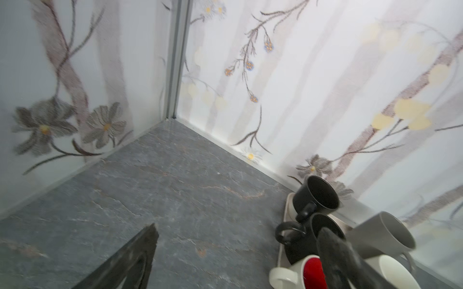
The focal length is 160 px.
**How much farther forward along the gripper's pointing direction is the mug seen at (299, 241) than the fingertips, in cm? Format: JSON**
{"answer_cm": 14.1}

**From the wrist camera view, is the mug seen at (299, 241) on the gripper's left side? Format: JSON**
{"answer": false}

